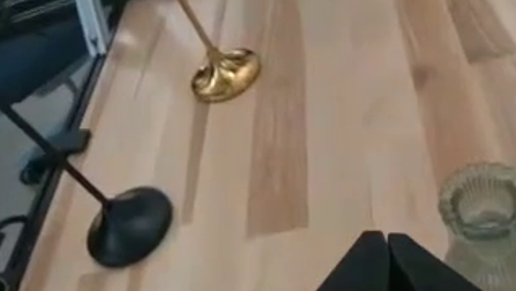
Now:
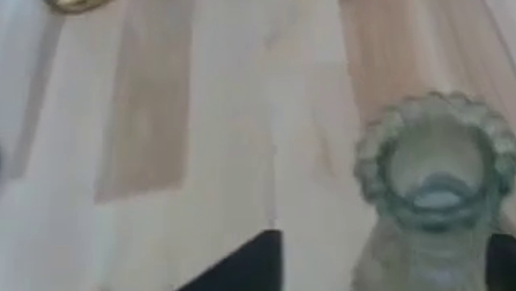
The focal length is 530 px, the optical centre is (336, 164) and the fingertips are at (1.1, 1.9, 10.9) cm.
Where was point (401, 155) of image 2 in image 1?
[465, 199]
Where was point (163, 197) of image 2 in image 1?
[294, 236]
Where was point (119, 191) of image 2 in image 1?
[262, 232]
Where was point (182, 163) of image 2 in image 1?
[306, 210]
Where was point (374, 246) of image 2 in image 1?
[452, 252]
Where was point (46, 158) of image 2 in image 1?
[206, 209]
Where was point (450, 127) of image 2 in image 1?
[494, 182]
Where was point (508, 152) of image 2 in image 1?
out of view
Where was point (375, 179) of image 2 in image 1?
[450, 212]
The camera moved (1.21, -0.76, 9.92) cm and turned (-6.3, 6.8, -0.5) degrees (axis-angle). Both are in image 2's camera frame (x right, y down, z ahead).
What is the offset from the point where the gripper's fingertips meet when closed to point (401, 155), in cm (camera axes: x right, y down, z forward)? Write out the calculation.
In image 1: (465, 199)
Lens distortion: small
Corrected for the turn = (465, 199) rotated by (6.3, -6.8, 0.5) degrees = (400, 141)
Disparity in y = 141 - 155 = -14 px
Pixels from centre = 141 - 164 = -23 px
Depth = (focal length · move down - pixels from centre · move ahead) / disparity = (530 · (-0.76) - (-23) · 9.92) / (-14) = (-402.8 - (-228.16)) / (-14) = -174.64 / (-14) = 12.5 cm
Right of the camera = (x - centre x) · depth / focal length = (401 - 336) · 12.5 / 530 = 1.5 cm
Down from the camera = (y - centre y) · depth / focal length = (155 - 164) · 12.5 / 530 = -0.2 cm
Offset = (right, down, depth) - fingertips = (1.5, -0.2, 12.5) - (1.1, 1.9, 10.9) = (0.4, -2.1, 1.6) cm
Between the fingers? no
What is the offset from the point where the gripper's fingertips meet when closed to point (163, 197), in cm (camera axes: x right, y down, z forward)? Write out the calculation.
In image 1: (294, 236)
Lens distortion: small
Corrected for the turn = (294, 236) rotated by (6.3, -6.8, 0.5) degrees = (230, 177)
Disparity in x = 230 - 163 = 67 px
Pixels from centre = 230 - 336 = -106 px
Depth = (focal length · move right - pixels from centre · move ahead) / disparity = (530 · 1.21 - (-106) · 9.92) / 67 = (641.3 - (-1051.52)) / 67 = 1692.82 / 67 = 25.3 cm
Right of the camera = (x - centre x) · depth / focal length = (163 - 336) · 25.3 / 530 = -8.3 cm
Down from the camera = (y - centre y) · depth / focal length = (197 - 164) · 25.3 / 530 = 1.6 cm
Offset = (right, down, depth) - fingertips = (-8.3, 1.6, 25.3) - (1.1, 1.9, 10.9) = (-9.4, -0.3, 14.4) cm
Between the fingers? no
